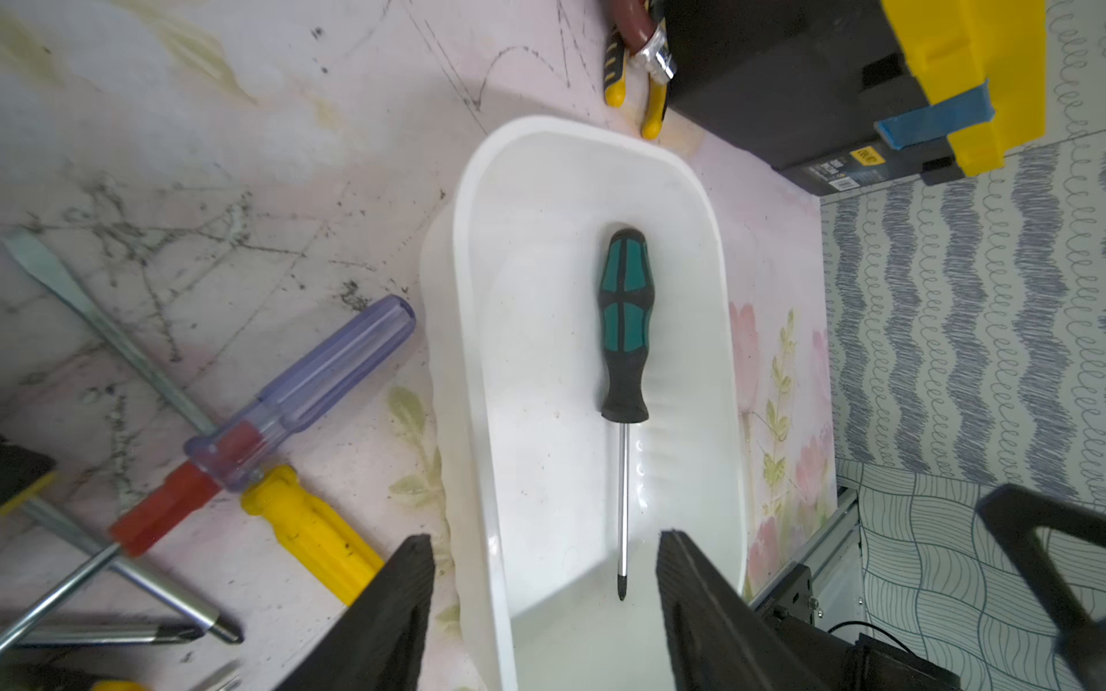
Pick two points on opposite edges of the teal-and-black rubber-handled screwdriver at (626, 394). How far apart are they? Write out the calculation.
Physical span ≈ 20.4 cm
Edges: (626, 228), (626, 584)
Span in the image = 584 - 228 = 356 px
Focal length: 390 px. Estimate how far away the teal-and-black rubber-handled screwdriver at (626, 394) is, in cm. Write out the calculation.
Distance from the camera = focal length × physical span / span in the image = 390 × 20.4 / 356 = 22.3 cm
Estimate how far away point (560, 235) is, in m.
0.228
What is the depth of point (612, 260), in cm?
23.1
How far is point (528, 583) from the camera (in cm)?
20.8
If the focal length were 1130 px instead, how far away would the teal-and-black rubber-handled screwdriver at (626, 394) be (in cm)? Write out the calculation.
Distance from the camera = focal length × physical span / span in the image = 1130 × 20.4 / 356 = 64.8 cm
